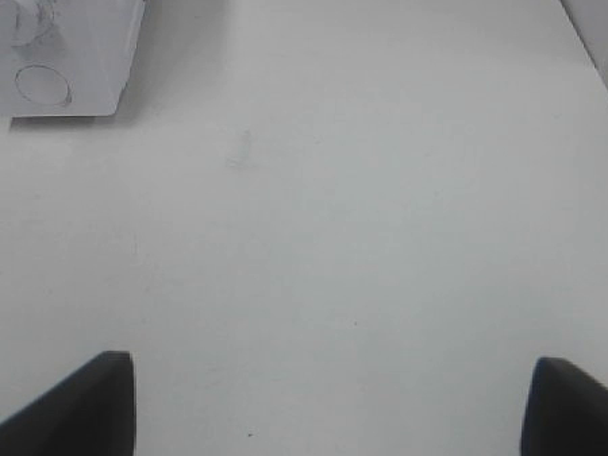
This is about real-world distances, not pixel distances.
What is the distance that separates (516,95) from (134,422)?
0.480 metres

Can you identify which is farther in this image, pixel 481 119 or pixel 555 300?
pixel 481 119

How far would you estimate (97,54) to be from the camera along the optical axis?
46.0cm

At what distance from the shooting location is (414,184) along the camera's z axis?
18.37 inches

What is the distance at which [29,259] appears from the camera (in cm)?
42.2

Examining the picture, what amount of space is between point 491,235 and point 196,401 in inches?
8.36

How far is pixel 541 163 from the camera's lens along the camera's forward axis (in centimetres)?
48.1

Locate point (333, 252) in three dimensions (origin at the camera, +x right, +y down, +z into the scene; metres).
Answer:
(0.018, 0.016, 0.425)

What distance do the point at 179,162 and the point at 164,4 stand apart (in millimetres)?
206

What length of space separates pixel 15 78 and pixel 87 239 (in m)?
0.129

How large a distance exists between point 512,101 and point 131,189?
0.976 feet

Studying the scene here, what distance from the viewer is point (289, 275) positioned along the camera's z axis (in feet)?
1.354

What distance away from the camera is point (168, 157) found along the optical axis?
0.483 meters

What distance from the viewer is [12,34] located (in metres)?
0.433

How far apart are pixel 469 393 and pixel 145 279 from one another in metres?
0.200

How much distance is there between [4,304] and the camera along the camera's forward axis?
1.312 feet

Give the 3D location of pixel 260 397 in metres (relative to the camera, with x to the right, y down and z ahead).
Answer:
(-0.023, 0.090, 0.360)

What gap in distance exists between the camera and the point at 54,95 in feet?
1.581

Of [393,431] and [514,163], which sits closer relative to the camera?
[393,431]

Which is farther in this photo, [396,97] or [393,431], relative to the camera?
[396,97]

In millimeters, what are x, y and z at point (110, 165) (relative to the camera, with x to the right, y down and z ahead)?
(-134, -44, 478)
